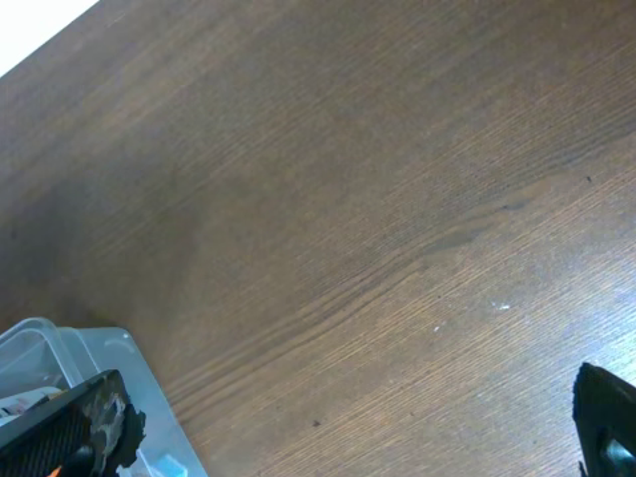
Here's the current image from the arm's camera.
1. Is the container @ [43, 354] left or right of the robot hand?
Left
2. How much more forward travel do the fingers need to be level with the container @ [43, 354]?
0.19 m
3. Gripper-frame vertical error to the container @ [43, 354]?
Down 0.15 m
